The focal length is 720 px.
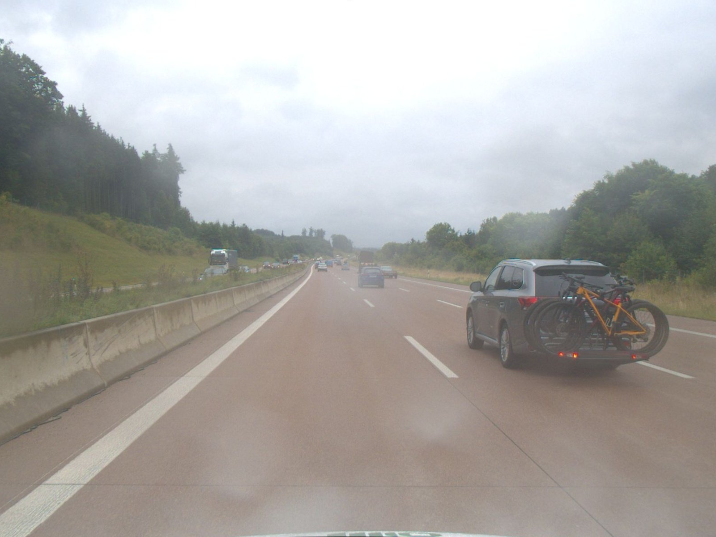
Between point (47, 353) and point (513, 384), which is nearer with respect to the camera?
point (47, 353)

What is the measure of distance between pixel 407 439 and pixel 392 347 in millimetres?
7320

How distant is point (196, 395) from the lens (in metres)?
8.61

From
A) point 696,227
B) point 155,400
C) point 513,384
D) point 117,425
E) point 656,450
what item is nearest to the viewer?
point 656,450

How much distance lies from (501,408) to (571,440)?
137cm

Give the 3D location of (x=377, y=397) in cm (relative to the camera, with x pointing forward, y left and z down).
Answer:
(853, -23, 145)

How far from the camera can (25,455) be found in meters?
5.78

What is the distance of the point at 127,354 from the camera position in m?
10.5

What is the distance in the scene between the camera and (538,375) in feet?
31.8

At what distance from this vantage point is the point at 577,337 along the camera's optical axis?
29.1ft

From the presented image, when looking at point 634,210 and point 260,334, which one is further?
point 634,210

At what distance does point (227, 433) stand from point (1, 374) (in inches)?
81.8

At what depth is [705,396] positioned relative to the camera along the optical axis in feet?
28.9

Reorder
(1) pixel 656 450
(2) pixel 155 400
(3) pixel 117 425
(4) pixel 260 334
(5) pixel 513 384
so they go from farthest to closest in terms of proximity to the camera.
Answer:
(4) pixel 260 334, (5) pixel 513 384, (2) pixel 155 400, (3) pixel 117 425, (1) pixel 656 450

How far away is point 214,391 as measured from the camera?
28.7ft

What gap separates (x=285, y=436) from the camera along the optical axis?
655 cm

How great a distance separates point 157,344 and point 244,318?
8974 millimetres

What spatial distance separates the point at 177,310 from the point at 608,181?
73.2 meters

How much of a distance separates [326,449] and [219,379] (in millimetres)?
3956

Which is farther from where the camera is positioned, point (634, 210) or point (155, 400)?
point (634, 210)

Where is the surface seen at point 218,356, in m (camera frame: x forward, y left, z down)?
(12.14, 2.36, 1.42)

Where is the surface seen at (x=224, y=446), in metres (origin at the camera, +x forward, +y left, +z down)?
(6.13, 1.13, 1.44)

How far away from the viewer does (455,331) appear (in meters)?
17.3
